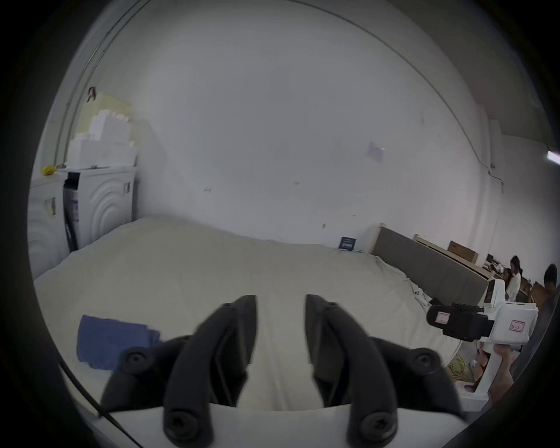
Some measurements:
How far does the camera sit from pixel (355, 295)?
72.3 centimetres
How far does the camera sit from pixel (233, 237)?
108.9 centimetres
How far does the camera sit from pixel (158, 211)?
109.9 centimetres
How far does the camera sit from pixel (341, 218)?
141.7 centimetres
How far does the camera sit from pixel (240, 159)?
113.7 centimetres
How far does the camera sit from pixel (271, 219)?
129.5 centimetres
